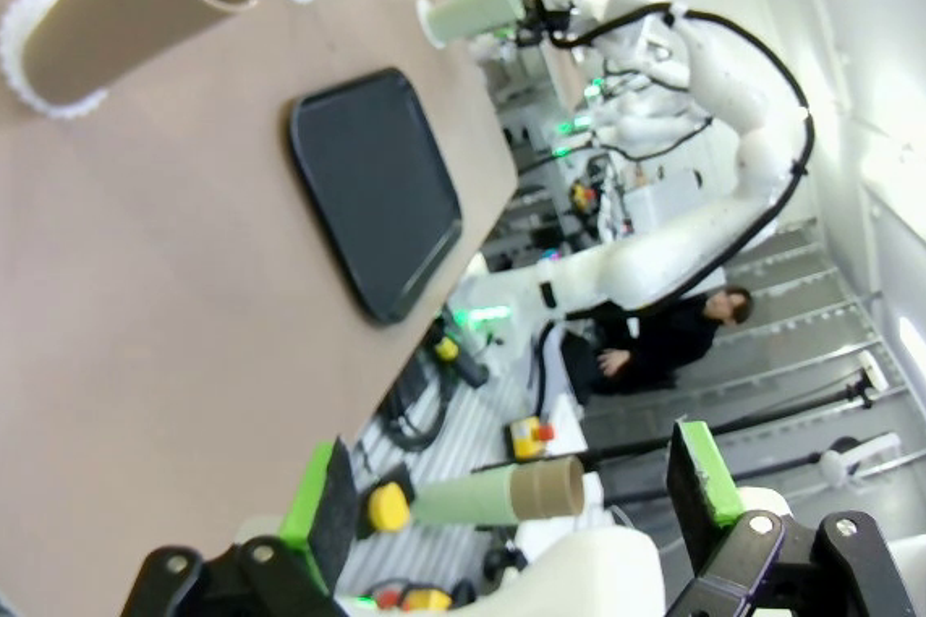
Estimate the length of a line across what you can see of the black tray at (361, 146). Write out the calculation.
Actual size ≈ 26.3 cm
Edges: (338, 86), (421, 290)
Size in the image = √((421 − 338)² + (290 − 86)²) = 220 px
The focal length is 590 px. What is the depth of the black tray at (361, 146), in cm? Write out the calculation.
Depth = focal length × actual size ÷ size in the image = 590 × 26.3 ÷ 220 = 70.5 cm
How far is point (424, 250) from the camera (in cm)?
76.9
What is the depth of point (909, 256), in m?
3.311
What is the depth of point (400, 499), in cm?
75.2
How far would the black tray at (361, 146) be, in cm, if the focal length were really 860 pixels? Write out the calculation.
Depth = focal length × actual size ÷ size in the image = 860 × 26.3 ÷ 220 = 102.8 cm
